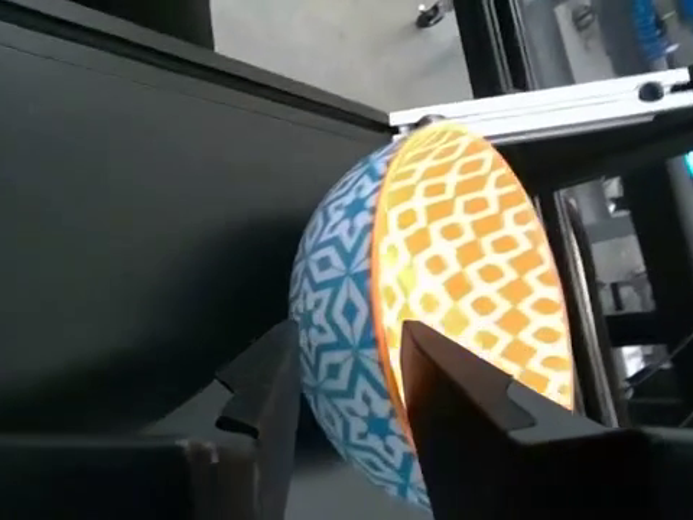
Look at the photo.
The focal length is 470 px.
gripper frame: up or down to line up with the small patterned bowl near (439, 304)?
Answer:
down
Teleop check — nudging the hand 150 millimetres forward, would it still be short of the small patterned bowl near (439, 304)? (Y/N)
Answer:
N
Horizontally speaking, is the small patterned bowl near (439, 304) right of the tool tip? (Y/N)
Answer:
Y
